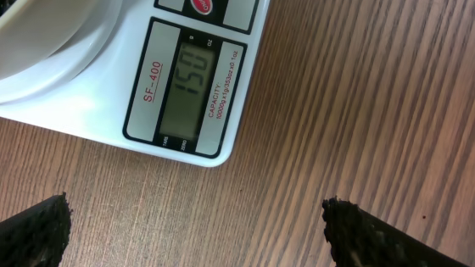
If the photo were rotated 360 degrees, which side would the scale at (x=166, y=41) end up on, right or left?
left

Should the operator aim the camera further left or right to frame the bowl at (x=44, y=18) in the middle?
left

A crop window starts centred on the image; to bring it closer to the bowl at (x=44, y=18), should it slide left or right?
left

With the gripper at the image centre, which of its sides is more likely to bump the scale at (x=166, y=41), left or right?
left

